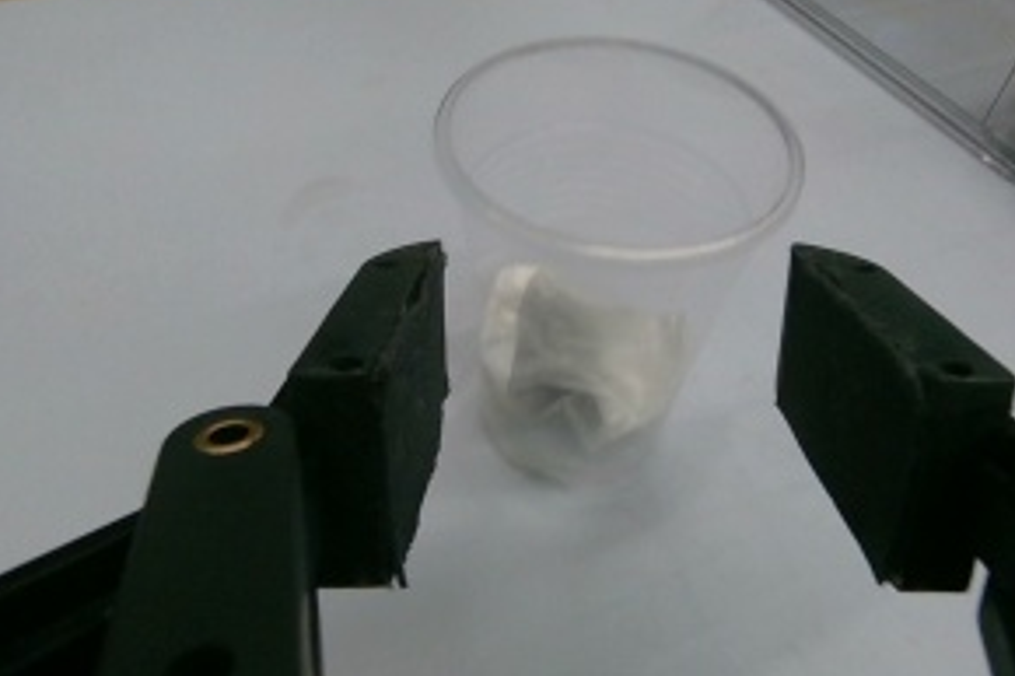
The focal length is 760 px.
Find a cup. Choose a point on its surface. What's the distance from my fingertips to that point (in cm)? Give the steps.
Where the fingertips would meet: at (607, 310), depth ≈ 11.4 cm
Cup: at (621, 162), depth ≈ 17.8 cm
Forward = object depth - fingertip depth = 17.8 - 11.4 = 6.4 cm
Right of the fingertips ≈ 0.9 cm
Down from the fingertips ≈ -3.0 cm
Straight-line distance = sqrt(forward^2 + right^2 + down^2) = sqrt(6.4^2 + 0.9^2 + (-3.0)^2) = 7.1 cm
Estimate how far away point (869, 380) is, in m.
0.08
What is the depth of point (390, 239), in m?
0.26
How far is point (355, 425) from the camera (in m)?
0.07
